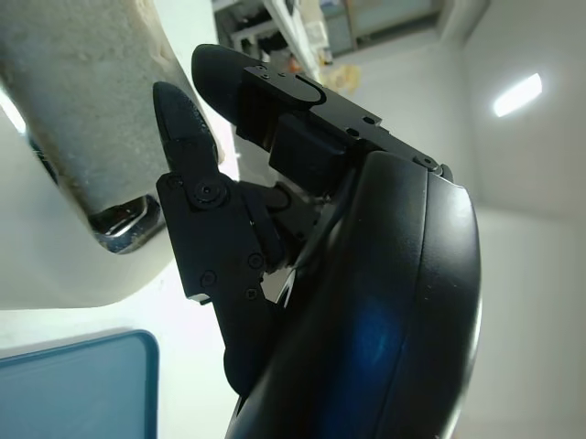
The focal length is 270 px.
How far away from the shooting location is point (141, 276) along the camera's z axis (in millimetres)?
128

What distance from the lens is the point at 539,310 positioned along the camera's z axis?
2.933 meters

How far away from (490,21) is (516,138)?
1856 millimetres

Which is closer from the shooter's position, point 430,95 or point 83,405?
point 83,405

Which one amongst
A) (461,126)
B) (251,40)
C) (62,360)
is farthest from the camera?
(461,126)

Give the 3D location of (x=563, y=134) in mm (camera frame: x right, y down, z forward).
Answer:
(2979, -850, 2837)

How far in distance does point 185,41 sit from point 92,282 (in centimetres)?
48.5

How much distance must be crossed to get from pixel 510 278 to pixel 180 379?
151.81 inches

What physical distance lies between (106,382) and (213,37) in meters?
0.605

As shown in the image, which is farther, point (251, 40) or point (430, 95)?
point (430, 95)

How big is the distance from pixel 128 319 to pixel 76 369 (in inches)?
2.41

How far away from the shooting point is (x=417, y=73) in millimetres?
4612

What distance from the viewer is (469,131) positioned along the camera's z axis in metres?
4.181

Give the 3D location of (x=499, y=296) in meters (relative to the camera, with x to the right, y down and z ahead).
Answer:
(2.402, 0.913, 3.028)

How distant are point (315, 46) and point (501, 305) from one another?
3.299m

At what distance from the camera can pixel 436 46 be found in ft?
15.213

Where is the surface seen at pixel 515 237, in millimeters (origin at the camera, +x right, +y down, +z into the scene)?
(2622, 256, 3083)

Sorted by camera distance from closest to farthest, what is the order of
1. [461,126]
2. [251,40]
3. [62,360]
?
[62,360], [251,40], [461,126]

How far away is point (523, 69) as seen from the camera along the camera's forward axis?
3318 mm

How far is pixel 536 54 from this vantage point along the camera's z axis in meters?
3.095

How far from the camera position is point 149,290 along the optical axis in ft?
1.064

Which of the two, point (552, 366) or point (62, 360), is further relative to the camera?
point (552, 366)

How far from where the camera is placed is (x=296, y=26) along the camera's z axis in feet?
4.191
